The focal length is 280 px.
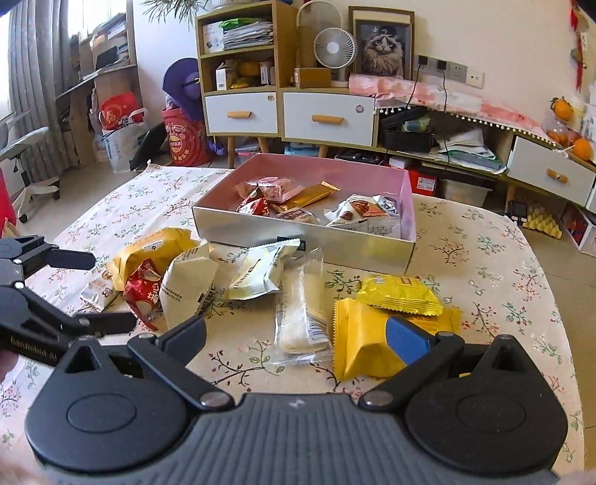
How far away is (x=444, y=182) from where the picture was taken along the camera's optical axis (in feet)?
3.19

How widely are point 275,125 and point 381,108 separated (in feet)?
1.45

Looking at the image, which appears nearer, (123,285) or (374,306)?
(374,306)

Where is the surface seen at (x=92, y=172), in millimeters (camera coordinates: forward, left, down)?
(1576, 1500, -596)

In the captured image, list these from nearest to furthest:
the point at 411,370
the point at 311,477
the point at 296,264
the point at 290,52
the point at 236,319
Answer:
the point at 311,477 < the point at 411,370 < the point at 236,319 < the point at 296,264 < the point at 290,52

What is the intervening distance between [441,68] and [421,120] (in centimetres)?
37.3

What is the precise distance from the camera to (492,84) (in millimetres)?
821

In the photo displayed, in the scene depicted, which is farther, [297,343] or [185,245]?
[185,245]

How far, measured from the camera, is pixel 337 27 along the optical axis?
0.89 m

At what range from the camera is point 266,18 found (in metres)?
0.81

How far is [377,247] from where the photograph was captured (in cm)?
26.3

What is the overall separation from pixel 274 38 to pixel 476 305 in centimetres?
108.9

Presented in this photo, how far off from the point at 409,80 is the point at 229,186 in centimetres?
93.1

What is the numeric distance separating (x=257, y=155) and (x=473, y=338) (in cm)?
40.8

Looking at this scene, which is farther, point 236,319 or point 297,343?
point 236,319

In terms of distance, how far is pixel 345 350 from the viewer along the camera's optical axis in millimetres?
189

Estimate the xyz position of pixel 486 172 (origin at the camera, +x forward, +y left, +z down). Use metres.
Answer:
(0.844, -0.728, -0.309)

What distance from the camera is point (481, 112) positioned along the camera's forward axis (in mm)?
745

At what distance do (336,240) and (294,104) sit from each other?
0.91 meters

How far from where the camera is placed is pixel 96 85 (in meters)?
1.18

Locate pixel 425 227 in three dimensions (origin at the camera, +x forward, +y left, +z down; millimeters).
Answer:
(349, -176, -37)

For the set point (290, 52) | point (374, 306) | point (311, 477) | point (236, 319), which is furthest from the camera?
point (290, 52)

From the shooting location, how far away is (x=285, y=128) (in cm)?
106.4
